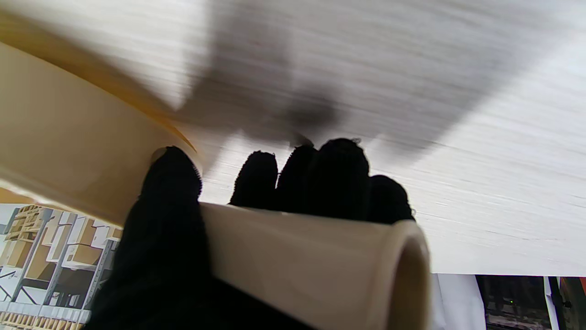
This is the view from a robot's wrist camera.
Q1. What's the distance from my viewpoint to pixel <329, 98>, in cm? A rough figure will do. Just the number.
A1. 9

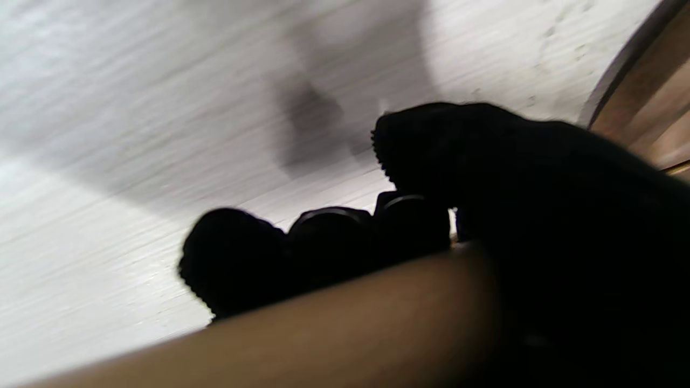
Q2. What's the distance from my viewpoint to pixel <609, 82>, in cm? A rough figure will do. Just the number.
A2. 11

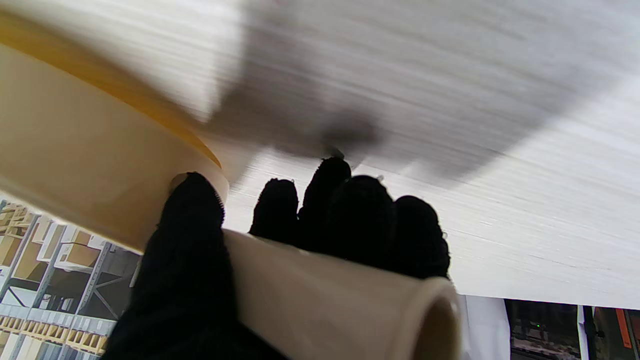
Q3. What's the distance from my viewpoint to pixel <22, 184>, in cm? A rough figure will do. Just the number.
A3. 8

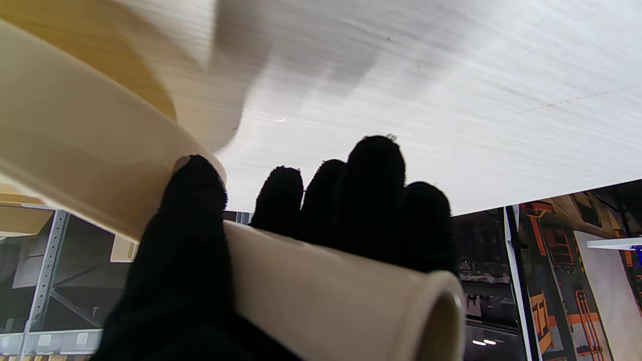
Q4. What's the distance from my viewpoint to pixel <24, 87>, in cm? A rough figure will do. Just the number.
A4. 8

